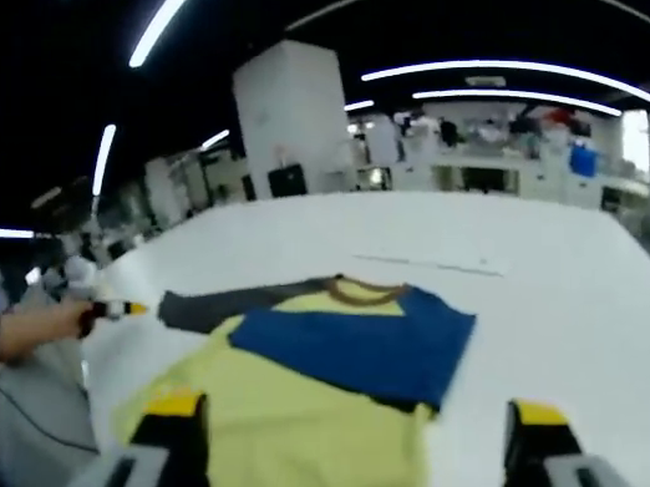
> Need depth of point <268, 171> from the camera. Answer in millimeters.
3073
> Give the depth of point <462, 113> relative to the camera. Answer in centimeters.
527
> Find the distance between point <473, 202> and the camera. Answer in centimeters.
78
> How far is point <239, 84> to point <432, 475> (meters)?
3.70
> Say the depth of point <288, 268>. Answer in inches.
22
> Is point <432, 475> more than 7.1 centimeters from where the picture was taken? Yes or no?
yes
